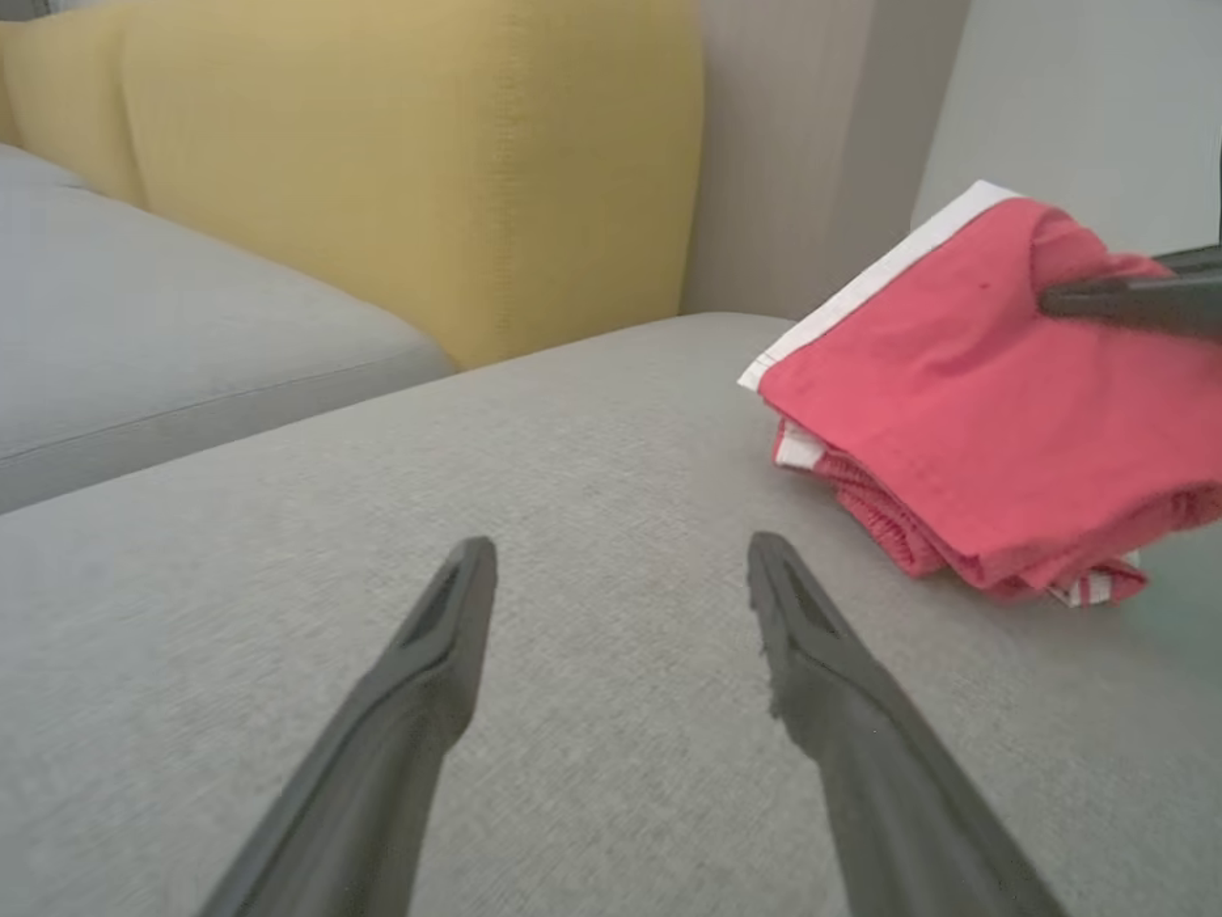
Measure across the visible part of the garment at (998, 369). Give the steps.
Real size ≈ 15.7 cm
Opposite edges: (898, 245), (1141, 547)
Size in pixels = √((1141 - 898)² + (547 - 245)²) = 388 px
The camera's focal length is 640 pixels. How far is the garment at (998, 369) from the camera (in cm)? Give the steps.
Distance from the camera = focal length × real size / size in pixels = 640 × 15.7 / 388 = 25.9 cm
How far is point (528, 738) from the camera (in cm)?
18.4
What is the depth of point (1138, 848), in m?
0.189
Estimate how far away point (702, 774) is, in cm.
18.2
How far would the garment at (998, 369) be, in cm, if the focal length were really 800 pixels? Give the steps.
Distance from the camera = focal length × real size / size in pixels = 800 × 15.7 / 388 = 32.4 cm
